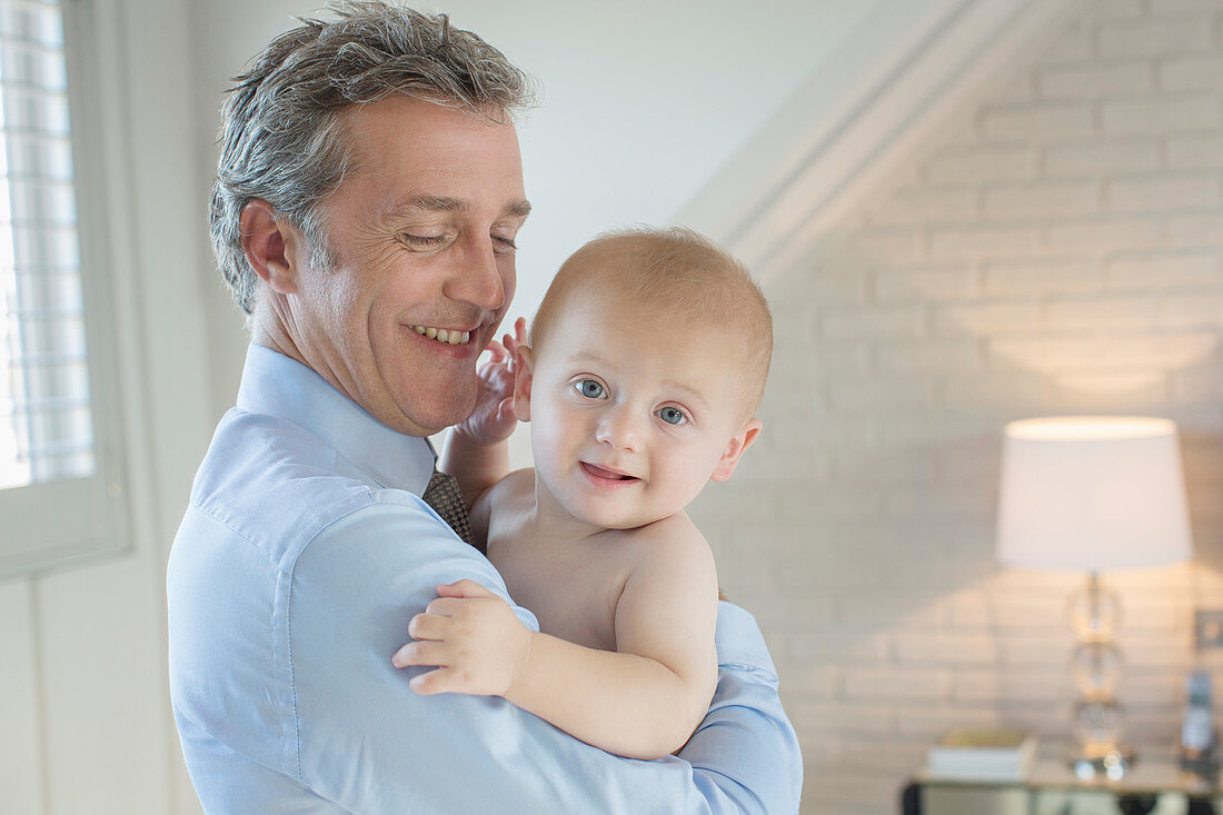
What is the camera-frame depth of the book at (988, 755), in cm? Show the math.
Opposite edges: (928, 752), (1034, 756)
Physical size across the view ≈ 27.4 cm
Size in the image = √((1034 − 928)² + (756 − 752)²) = 106 px
Focal length ≈ 1190 px
Depth = focal length × physical size / size in the image = 1190 × 27.4 / 106 = 307.6 cm
